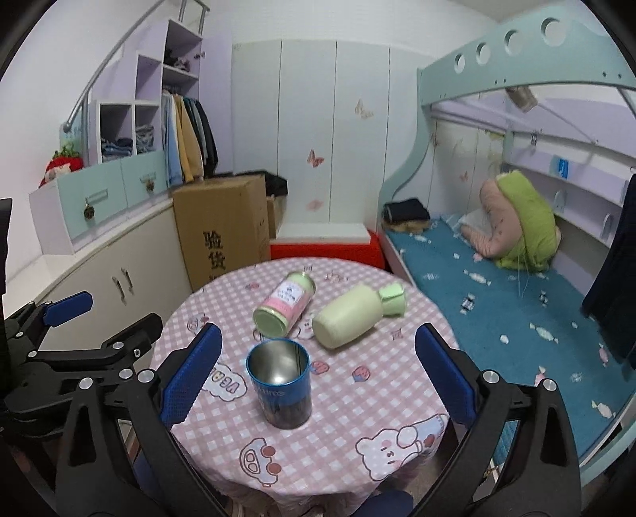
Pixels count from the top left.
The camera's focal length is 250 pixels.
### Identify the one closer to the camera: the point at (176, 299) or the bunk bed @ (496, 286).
the bunk bed @ (496, 286)

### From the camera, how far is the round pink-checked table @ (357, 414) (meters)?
0.284 m

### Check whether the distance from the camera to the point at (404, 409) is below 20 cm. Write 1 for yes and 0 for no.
0

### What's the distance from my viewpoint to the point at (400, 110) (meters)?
1.544 m

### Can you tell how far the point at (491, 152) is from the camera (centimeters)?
161.0 cm

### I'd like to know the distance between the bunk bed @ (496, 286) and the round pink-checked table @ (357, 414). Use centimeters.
116.8 cm

